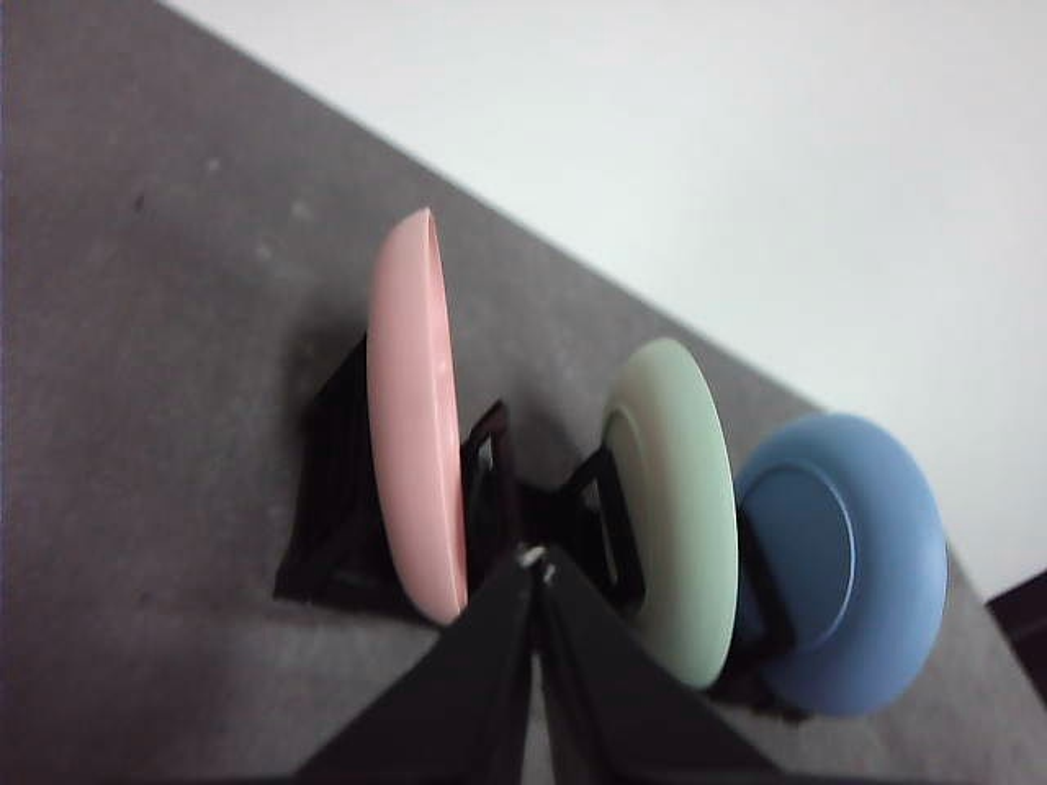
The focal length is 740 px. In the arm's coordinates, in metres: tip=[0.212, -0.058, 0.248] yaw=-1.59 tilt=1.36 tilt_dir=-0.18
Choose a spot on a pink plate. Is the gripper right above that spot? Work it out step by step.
Pink plate: at (413, 417)
Where the gripper would land: below the picture
Offset right in the picture ≈ 0.003 m
Offset up in the picture ≈ 0.126 m
Picture right, in the arm's axes = (cos(yaw), sin(yaw)) = (cos(-1.59), sin(-1.59)) = (-0.019, -1.000)
Picture up, in the arm's axes = (-sin(yaw), cos(yaw)) = (1.000, -0.019)
Move = offset right * picture right + offset up * picture up = 0.003 * (-0.019, -1.000) + 0.126 * (1.000, -0.019) = (0.126, -0.005) m
Target = tip + move = (0.212, -0.058) + (0.126, -0.005) = (0.338, -0.063) m
Length of the move = sqrt(0.126^2 + (-0.005)^2) = 0.126 m
Lined up (within 0.02 m)? 0.126 >= 0.02, so no
